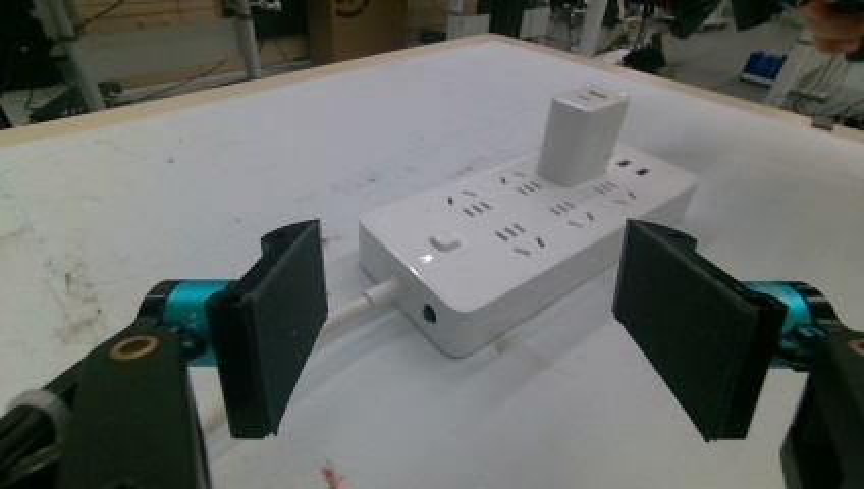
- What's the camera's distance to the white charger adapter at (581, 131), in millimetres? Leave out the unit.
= 248
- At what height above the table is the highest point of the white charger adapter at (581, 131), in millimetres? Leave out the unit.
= 80
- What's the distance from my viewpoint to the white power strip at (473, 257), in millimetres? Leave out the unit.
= 210
